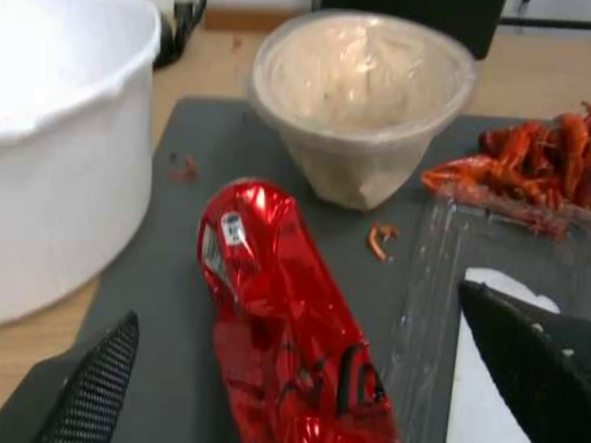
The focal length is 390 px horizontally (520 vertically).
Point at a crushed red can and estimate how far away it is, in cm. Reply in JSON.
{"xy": [293, 359], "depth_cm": 14.8}
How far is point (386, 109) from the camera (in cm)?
33.1
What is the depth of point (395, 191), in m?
0.305
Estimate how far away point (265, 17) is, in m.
0.555
